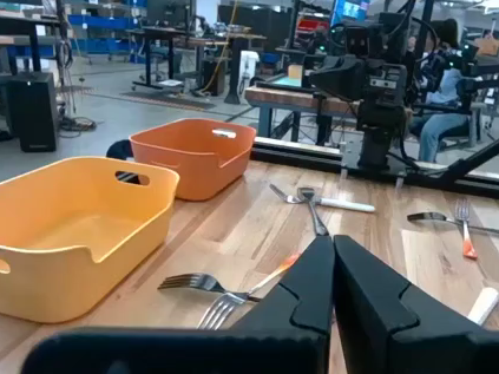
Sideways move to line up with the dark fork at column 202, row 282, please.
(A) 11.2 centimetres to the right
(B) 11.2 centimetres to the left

(B) 11.2 centimetres to the left

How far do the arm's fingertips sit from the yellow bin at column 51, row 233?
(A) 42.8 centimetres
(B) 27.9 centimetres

(A) 42.8 centimetres

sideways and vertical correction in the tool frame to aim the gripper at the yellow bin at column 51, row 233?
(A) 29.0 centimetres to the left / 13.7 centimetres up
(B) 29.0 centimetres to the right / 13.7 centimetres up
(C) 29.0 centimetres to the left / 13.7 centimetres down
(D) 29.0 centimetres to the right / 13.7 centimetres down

(C) 29.0 centimetres to the left / 13.7 centimetres down

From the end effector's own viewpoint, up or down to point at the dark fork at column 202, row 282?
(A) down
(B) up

(A) down

